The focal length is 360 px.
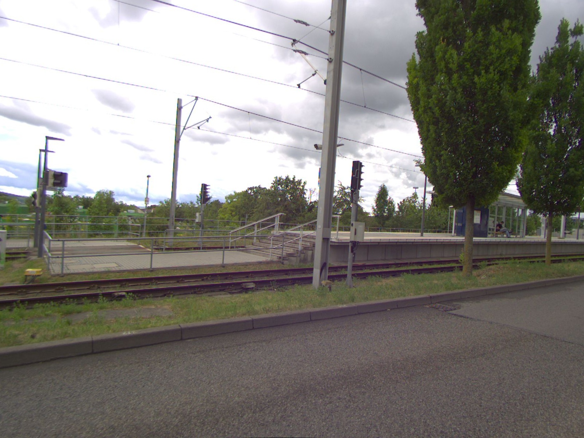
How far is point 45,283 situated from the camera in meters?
8.51

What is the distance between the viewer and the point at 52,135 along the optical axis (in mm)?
12234

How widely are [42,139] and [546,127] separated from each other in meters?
17.6

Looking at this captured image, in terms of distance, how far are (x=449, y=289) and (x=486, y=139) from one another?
4.36m

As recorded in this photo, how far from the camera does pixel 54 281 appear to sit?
8621mm

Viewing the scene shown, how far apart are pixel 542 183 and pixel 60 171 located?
17386 millimetres

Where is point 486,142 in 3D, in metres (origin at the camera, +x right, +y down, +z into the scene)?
(5.41, -2.04, 10.17)

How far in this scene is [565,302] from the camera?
24.8 feet

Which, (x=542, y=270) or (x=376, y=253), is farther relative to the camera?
(x=376, y=253)

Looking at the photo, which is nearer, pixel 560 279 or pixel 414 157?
pixel 560 279

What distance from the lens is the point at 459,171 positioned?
10233mm

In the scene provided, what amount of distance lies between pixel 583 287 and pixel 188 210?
2627 centimetres

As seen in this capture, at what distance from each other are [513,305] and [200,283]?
22.8ft

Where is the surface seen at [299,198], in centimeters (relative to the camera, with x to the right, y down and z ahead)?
(137, -388, 7150)

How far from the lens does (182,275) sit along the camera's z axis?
1041 cm

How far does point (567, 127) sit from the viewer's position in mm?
13021

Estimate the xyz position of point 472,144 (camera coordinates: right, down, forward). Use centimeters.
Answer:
(482, -192, 979)

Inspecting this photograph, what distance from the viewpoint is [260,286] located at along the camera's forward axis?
390 inches

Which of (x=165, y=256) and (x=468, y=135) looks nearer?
(x=468, y=135)

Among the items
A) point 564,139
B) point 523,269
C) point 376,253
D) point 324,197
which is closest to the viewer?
point 324,197

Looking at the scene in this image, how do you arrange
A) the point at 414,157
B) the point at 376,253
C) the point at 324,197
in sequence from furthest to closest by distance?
the point at 376,253
the point at 414,157
the point at 324,197

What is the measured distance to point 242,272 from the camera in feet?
37.7

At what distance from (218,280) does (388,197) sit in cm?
3131
